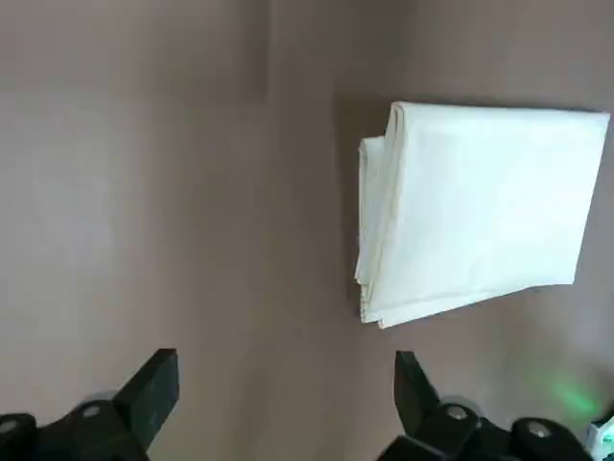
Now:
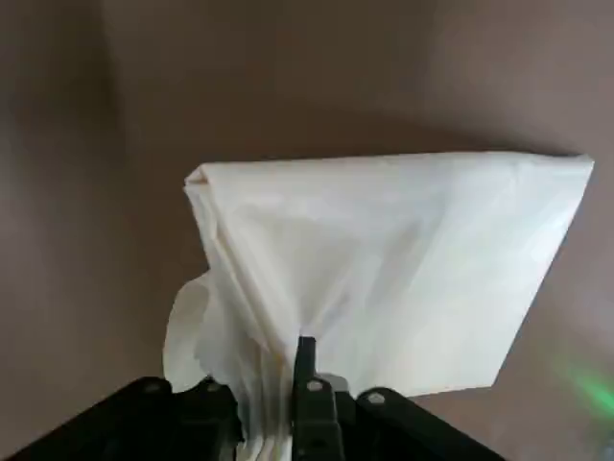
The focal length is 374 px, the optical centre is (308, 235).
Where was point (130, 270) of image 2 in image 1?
[249, 194]
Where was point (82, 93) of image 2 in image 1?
[249, 86]
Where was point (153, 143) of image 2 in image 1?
[277, 118]
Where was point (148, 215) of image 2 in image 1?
[266, 159]
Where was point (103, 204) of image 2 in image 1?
[244, 149]
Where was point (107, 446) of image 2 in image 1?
on the gripper
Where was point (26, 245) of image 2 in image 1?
[199, 167]
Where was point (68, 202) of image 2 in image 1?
[227, 145]
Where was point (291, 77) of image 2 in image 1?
[352, 91]
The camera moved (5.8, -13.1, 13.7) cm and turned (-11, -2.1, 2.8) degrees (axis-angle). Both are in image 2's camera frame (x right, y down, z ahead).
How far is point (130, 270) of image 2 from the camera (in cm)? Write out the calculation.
Same point in image 1: (249, 194)
Lens distortion: small
Corrected for the turn = (249, 194) rotated by (11, 2.1, -2.8) degrees = (257, 122)
Parallax in y = 122 − 270 = -148 px
Pixels from centre = 122 − 235 = -113 px
Depth = (focal length × move down − pixels from centre × move ahead) ÷ parallax = (374 × (-13.1) − (-113) × 13.7) ÷ (-148) = (-4899.4 − (-1548.1)) ÷ (-148) = -3351.3 ÷ (-148) = 22.6 cm
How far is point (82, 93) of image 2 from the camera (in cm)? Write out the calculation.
Same point in image 1: (249, 86)
Lens distortion: small
Corrected for the turn = (249, 86) rotated by (11, 2.1, -2.8) degrees = (248, -1)
Parallax in x = 248 − 82 = 166 px
Pixels from centre = 248 − 308 = -60 px
Depth = (focal length × move right − pixels from centre × move ahead) ÷ parallax = (374 × 5.8 − (-60) × 13.7) ÷ 166 = (2169.2 − (-822)) ÷ 166 = 2991.2 ÷ 166 = 18.0 cm
